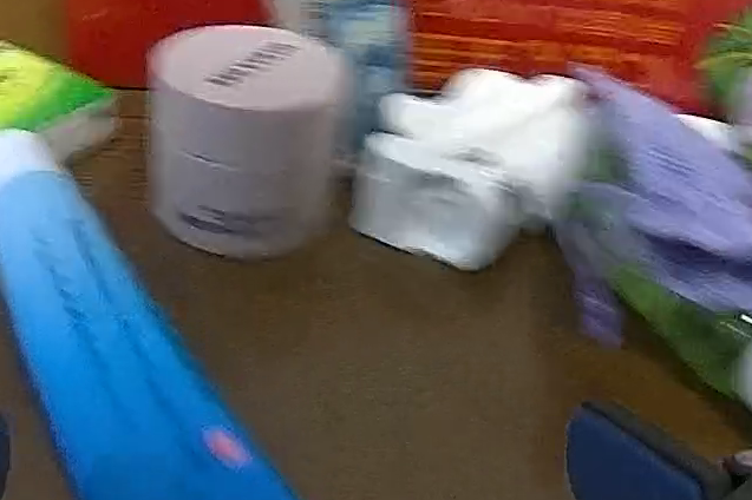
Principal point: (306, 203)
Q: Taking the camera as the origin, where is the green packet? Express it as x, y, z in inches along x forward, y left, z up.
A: (11.0, 3.7, 1.2)
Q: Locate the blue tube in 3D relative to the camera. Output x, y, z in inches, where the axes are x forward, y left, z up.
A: (7.3, 1.3, -1.6)
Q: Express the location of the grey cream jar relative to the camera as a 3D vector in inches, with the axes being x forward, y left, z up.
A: (9.2, 0.5, 0.4)
